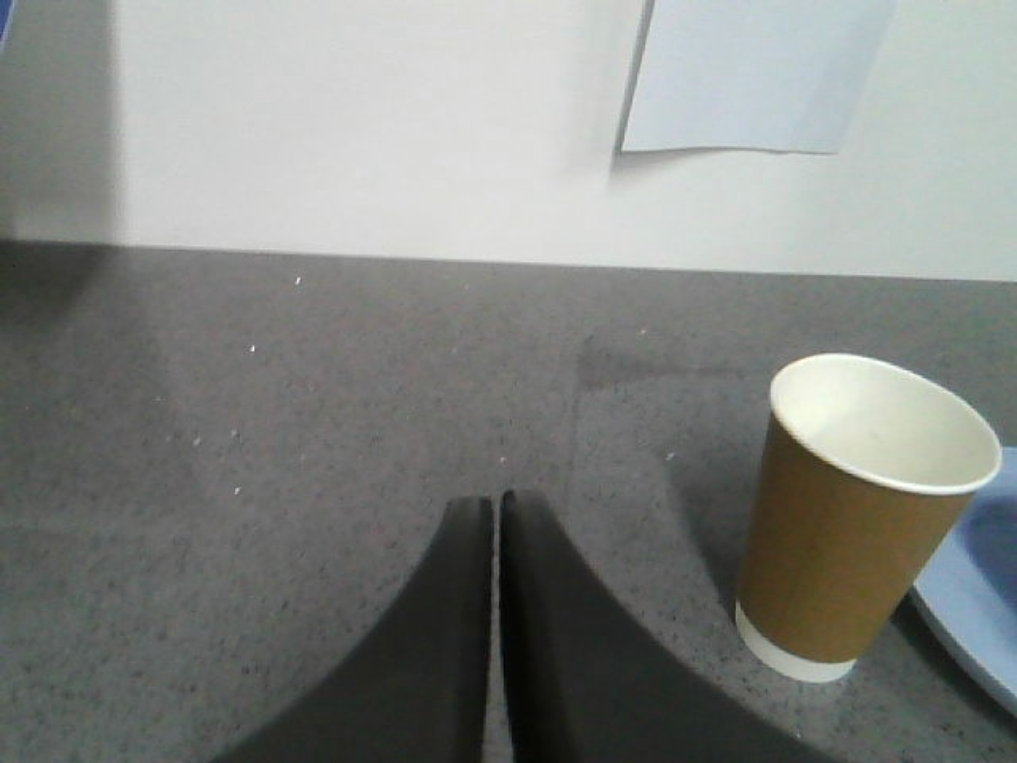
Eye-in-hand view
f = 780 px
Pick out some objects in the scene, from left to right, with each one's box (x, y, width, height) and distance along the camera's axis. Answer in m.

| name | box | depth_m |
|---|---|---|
| white paper sheet | [621, 0, 274, 153] | 0.644 |
| brown paper cup | [736, 354, 265, 328] | 0.371 |
| blue plate | [912, 448, 105, 267] | 0.399 |

